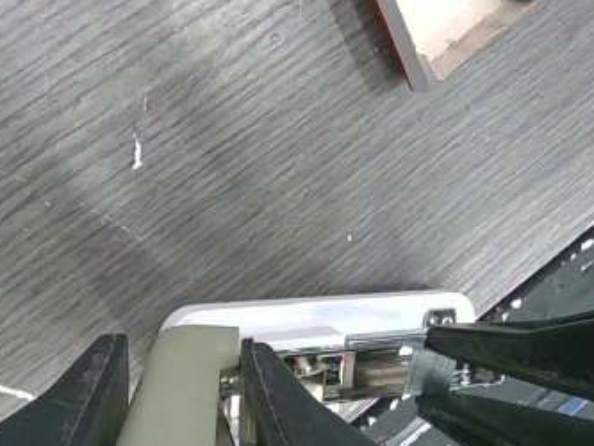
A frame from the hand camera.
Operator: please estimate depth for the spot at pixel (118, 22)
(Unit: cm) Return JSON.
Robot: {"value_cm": 16.4}
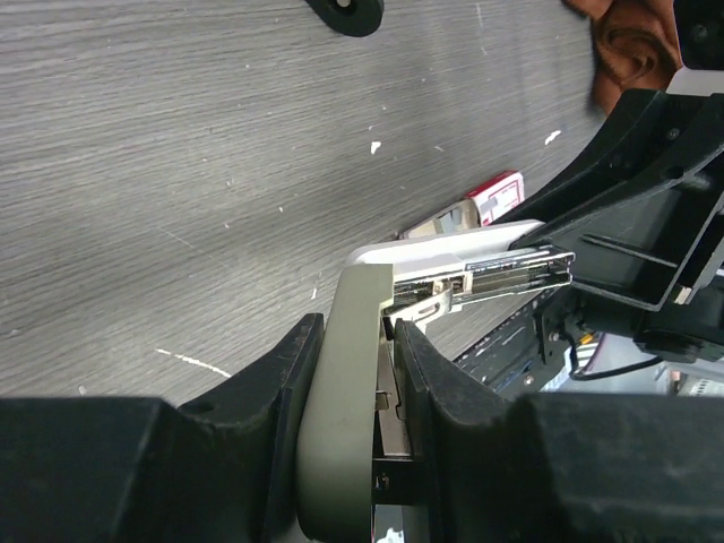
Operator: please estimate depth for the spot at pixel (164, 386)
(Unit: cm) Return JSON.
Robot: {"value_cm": 23.1}
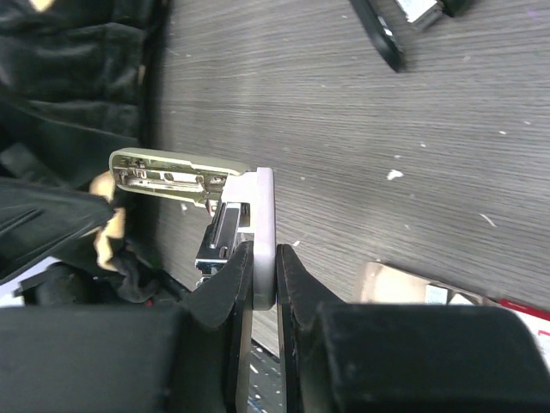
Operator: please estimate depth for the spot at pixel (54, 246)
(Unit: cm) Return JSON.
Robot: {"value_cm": 18.9}
